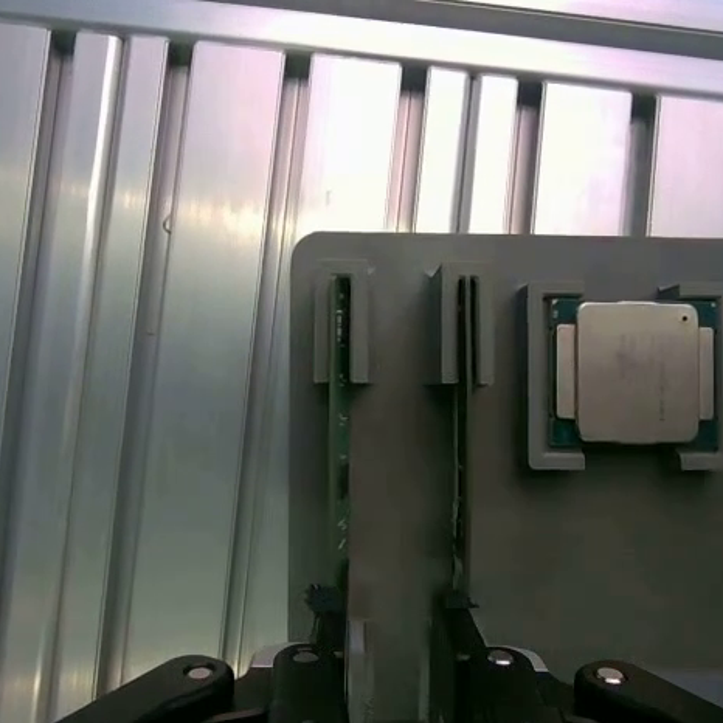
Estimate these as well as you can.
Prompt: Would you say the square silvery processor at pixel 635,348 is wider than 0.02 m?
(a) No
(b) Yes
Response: (b) Yes

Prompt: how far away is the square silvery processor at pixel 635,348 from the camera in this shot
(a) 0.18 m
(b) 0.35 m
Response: (a) 0.18 m

